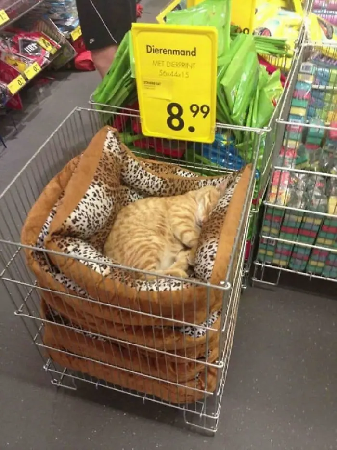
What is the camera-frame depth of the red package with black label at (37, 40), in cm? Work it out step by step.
Edge pixels: (9, 42), (60, 45)
Physical size across the line of sight ≈ 33.3 cm
Size in the image = √((60 − 9)² + (45 − 42)²) = 51 px
Focal length ≈ 400 px
Depth = focal length × physical size / size in the image = 400 × 33.3 / 51 = 261.2 cm
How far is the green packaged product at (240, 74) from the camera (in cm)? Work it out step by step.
Edge pixels: (252, 36), (226, 115)
Physical size across the line of sight ≈ 25.3 cm
Size in the image = √((252 − 226)² + (115 − 36)²) = 83 px
Depth = focal length × physical size / size in the image = 400 × 25.3 / 83 = 121.9 cm
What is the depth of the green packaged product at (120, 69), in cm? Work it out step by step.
Edge pixels: (130, 32), (92, 101)
Physical size across the line of sight ≈ 25.4 cm
Size in the image = √((130 − 92)² + (101 − 32)²) = 79 px
Depth = focal length × physical size / size in the image = 400 × 25.4 / 79 = 128.6 cm
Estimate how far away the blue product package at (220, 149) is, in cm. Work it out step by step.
Edge pixels: (205, 144), (239, 170)
Physical size across the line of sight ≈ 13.8 cm
Size in the image = √((239 − 205)² + (170 − 144)²) = 43 px
Depth = focal length × physical size / size in the image = 400 × 13.8 / 43 = 128.4 cm
